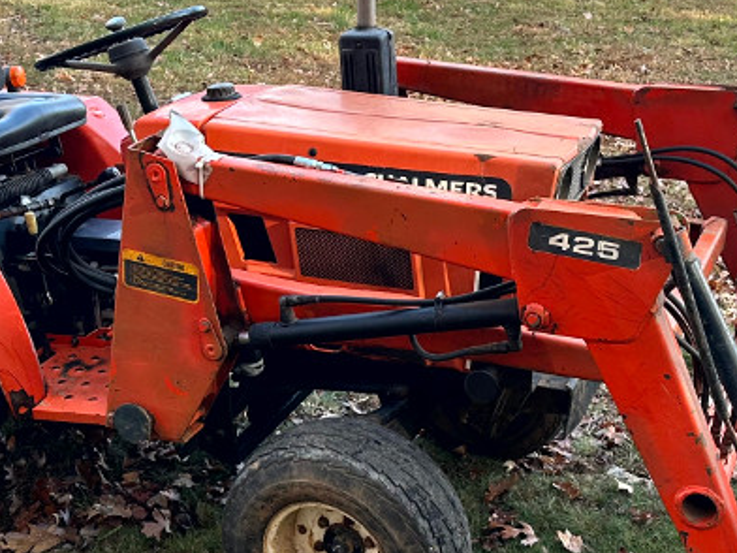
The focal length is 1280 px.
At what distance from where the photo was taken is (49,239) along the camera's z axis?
4.02 metres

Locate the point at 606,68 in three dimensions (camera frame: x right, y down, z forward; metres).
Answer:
(1.97, -1.72, 10.52)

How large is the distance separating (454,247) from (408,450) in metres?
0.59

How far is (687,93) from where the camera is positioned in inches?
163

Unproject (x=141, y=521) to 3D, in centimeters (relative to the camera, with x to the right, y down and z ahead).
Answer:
(-73, 79, 419)

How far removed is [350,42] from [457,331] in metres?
1.05

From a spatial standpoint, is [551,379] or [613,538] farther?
[613,538]

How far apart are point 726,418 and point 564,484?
136cm

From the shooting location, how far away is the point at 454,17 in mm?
12368

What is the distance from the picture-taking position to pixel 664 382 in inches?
115

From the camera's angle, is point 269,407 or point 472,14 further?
point 472,14

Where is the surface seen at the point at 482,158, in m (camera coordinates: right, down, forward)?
(0.29, -0.30, 3.30)

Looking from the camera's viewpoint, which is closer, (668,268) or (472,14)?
(668,268)

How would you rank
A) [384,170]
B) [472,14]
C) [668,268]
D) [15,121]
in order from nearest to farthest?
[668,268], [384,170], [15,121], [472,14]

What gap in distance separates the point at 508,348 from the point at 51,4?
998cm

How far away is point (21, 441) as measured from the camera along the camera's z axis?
4519 millimetres

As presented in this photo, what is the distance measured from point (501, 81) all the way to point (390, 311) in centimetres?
143

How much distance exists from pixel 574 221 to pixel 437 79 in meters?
1.64

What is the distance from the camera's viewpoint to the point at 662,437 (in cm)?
295

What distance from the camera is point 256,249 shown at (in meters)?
3.63

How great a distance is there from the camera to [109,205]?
4.00 m

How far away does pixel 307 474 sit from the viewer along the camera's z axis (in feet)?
10.6

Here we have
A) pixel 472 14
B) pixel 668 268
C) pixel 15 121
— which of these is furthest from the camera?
pixel 472 14
